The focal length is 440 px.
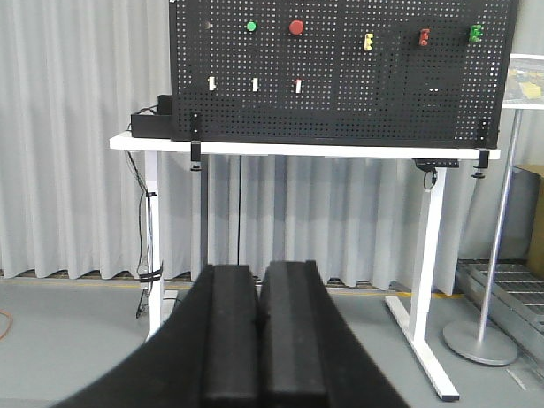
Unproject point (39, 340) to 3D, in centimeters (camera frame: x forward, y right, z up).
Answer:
(171.8, -90.5, -53.0)

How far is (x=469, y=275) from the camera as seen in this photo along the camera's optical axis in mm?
2185

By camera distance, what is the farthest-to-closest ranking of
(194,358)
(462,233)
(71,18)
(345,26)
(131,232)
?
(462,233), (131,232), (71,18), (345,26), (194,358)

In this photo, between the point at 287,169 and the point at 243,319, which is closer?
the point at 243,319

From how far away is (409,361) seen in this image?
173.5 cm

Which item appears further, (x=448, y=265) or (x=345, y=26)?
(x=448, y=265)

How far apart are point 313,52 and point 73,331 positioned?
142.7cm

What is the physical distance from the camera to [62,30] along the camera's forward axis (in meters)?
1.875

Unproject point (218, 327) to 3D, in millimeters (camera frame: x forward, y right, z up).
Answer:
(92, -11, -26)

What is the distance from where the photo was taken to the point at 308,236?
7.250ft

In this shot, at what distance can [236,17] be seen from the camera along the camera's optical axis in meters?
1.205

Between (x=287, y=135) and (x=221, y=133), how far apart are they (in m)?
0.200

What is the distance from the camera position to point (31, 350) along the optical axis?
64.86 inches

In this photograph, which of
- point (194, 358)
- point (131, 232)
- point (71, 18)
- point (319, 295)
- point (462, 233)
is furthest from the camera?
point (462, 233)

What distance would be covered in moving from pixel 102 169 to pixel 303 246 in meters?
1.044

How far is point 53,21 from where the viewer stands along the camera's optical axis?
6.014 feet

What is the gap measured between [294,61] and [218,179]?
2.971 feet

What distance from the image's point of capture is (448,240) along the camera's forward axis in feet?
7.140

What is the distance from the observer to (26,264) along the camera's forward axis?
219.5cm

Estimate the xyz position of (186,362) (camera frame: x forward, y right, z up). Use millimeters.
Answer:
(78, -15, -28)

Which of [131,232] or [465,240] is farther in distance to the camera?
[465,240]

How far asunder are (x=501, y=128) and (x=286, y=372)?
2.366 metres

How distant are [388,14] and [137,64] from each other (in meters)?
1.175
